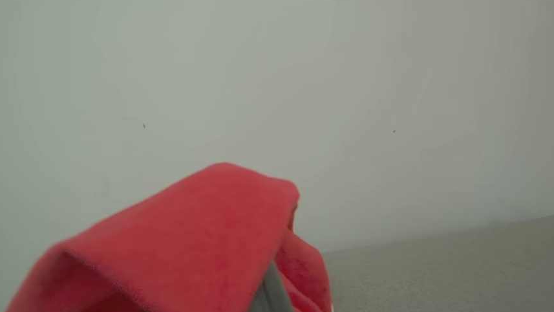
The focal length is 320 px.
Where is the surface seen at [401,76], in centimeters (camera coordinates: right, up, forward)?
(25.8, 16.7, 72.0)

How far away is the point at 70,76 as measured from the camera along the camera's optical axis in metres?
0.524

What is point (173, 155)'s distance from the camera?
1.994ft

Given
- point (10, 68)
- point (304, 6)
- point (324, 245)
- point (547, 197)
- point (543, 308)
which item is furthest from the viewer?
point (547, 197)

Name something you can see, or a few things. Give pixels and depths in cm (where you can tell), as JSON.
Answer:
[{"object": "sofa", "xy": [490, 282], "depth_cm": 47.3}, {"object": "shirt", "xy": [186, 251]}]

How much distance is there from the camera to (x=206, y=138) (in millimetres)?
624

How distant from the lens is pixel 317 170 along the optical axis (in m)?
0.706

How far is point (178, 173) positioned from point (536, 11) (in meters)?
0.881

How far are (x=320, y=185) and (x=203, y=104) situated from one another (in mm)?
310

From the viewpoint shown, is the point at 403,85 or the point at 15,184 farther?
the point at 403,85

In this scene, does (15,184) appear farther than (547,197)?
No

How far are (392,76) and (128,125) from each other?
55.4 cm

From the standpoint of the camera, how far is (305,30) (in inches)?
25.38

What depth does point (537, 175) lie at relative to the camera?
874 mm

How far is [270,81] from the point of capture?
0.643 meters

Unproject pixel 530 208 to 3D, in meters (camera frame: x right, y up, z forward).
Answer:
(0.636, -0.133, 0.884)

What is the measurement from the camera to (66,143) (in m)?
0.538

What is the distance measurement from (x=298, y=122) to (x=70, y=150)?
0.458 meters
